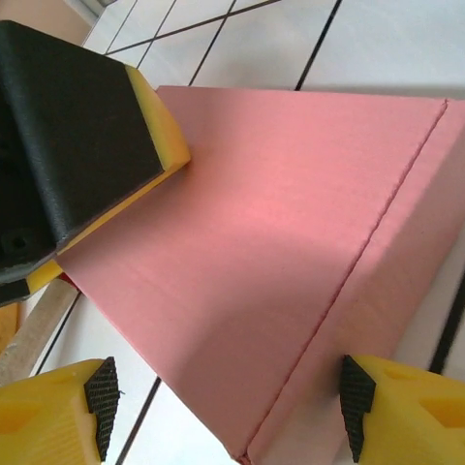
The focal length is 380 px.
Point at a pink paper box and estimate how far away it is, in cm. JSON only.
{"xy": [285, 256], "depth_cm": 10.3}
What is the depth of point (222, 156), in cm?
13.7
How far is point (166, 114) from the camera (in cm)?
13.1
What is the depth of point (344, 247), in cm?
9.4
